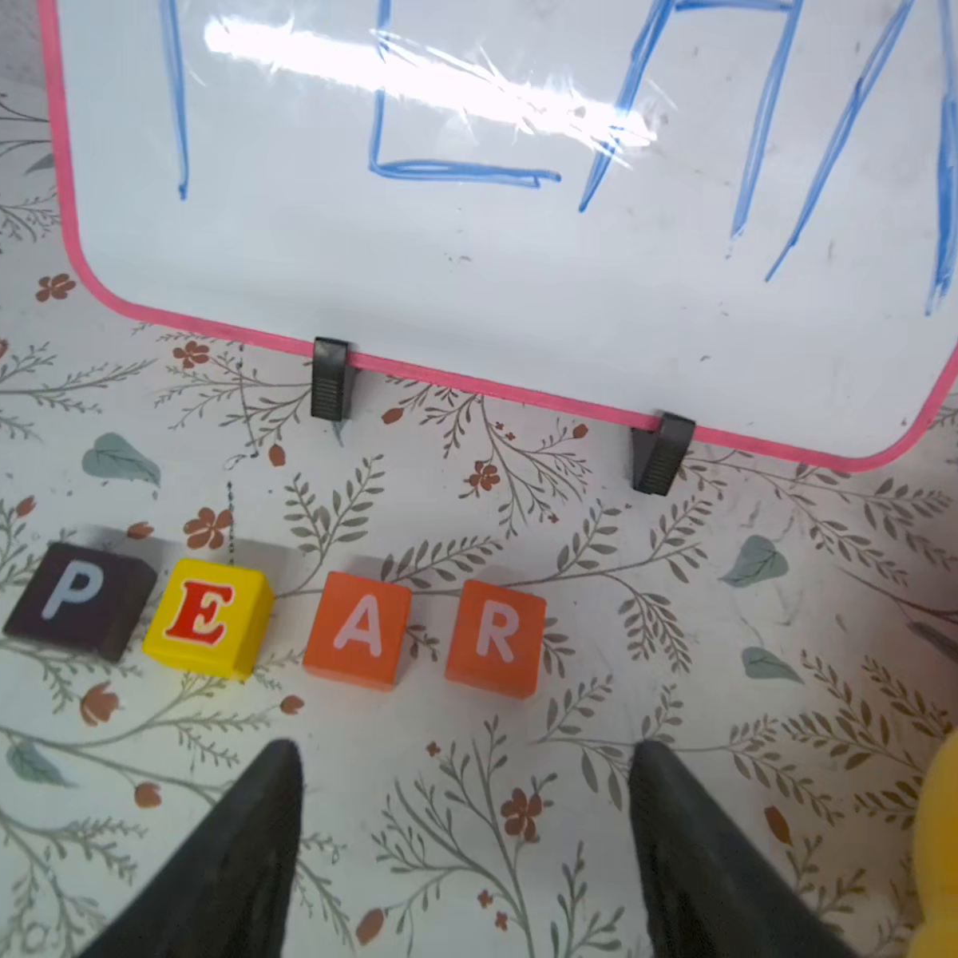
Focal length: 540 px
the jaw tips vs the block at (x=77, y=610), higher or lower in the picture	Lower
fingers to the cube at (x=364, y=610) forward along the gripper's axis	7.9cm
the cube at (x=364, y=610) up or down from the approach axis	Down
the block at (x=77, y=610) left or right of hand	Left
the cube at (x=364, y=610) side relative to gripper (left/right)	Left
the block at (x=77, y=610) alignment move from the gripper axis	Left: 12.4cm; down: 2.4cm
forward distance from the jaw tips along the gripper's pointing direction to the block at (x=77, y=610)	7.0cm
